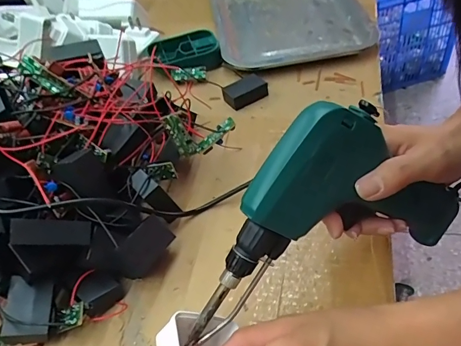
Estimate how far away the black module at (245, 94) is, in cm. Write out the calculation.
Opposite edges: (224, 101), (265, 81)
Real size ≈ 5.3 cm
Apparent size = sqrt((265 - 224)^2 + (101 - 81)^2) = 46 px
Focal length ≈ 390 px
Depth = focal length * real size / apparent size = 390 * 5.3 / 46 = 44.9 cm
